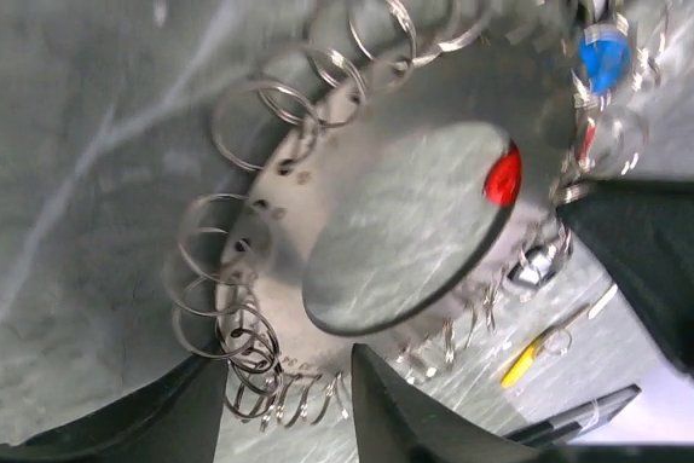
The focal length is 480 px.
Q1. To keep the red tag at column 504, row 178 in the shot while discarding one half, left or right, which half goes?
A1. left

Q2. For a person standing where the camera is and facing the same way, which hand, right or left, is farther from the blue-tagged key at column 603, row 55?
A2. left

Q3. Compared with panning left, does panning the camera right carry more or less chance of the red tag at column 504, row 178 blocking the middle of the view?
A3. more

